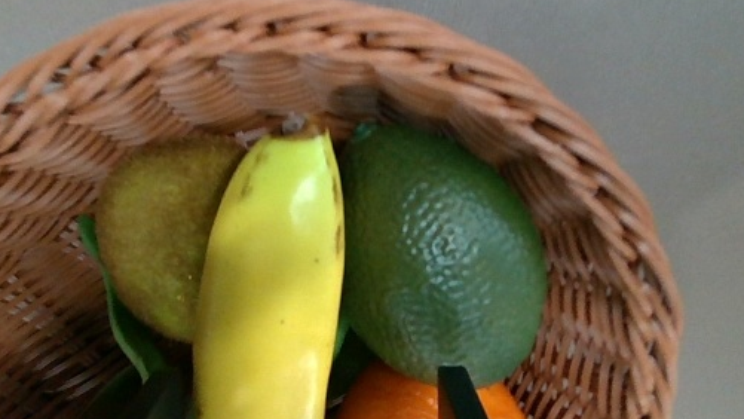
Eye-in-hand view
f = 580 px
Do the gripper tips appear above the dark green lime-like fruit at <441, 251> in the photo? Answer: Nope.
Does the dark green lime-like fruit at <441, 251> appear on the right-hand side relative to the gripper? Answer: Yep
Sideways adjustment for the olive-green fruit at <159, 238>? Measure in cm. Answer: It's 4.2 centimetres left.
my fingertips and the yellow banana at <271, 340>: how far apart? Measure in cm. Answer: 3.4 centimetres, roughly.
